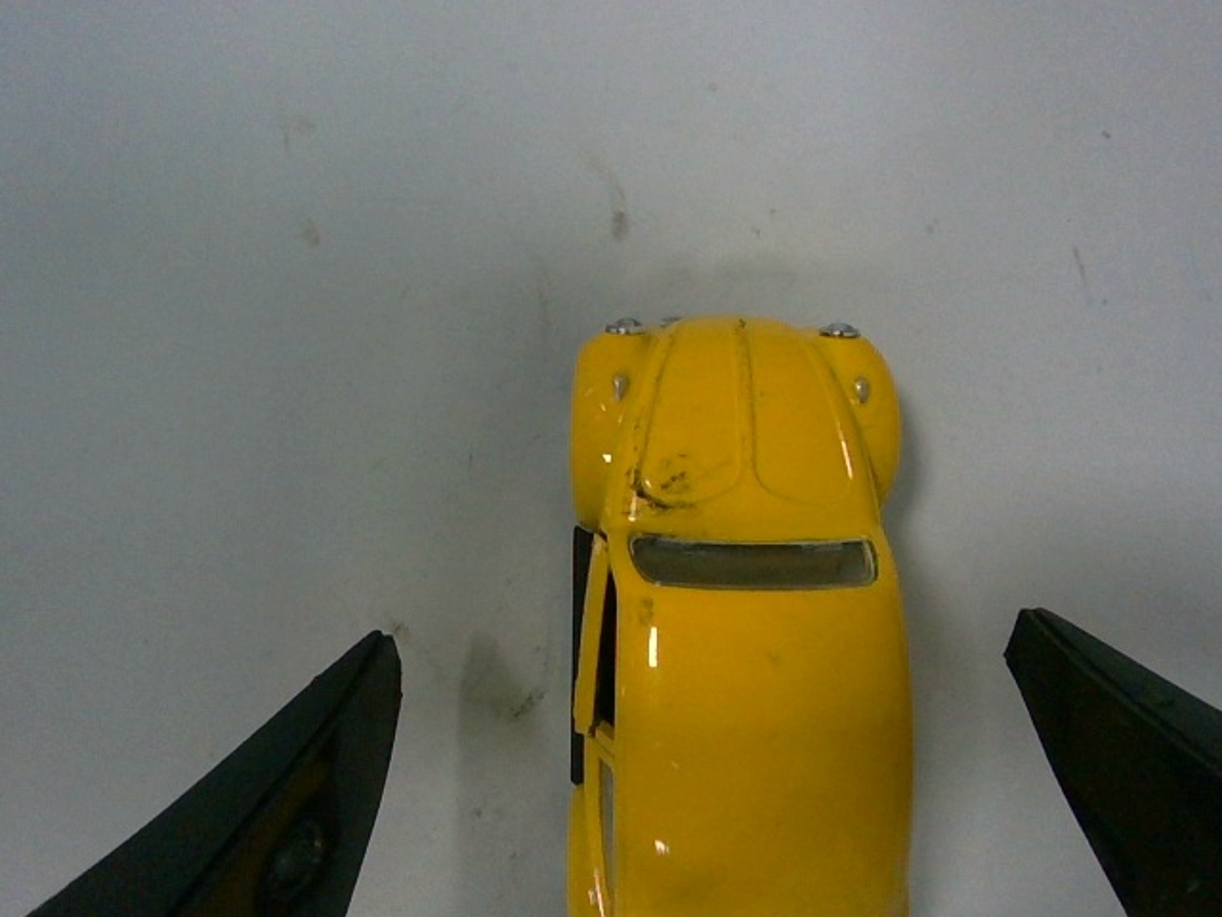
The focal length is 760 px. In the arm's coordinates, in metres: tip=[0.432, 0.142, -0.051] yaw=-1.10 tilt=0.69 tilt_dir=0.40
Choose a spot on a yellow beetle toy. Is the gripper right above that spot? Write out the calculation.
Yellow beetle toy: at (749, 652)
Spot straight below the gripper: (671, 638)
Offset right in the picture ≈ 0.006 m
Offset up in the picture ≈ -0.001 m
Picture right, in the arm's axes = (cos(yaw), sin(yaw)) = (cos(-1.10), sin(-1.10)) = (0.454, -0.891)
Picture up, in the arm's axes = (-sin(yaw), cos(yaw)) = (0.891, 0.454)
Move = offset right * picture right + offset up * picture up = 0.006 * (0.454, -0.891) + (-0.001) * (0.891, 0.454) = (0.002, -0.006) m
Goal = tip + move = (0.432, 0.142) + (0.002, -0.006) = (0.434, 0.136) m
Length of the move = sqrt(0.002^2 + (-0.006)^2) = 0.006 m
Lined up (within 0.02 m)? 0.006 < 0.02, so yes
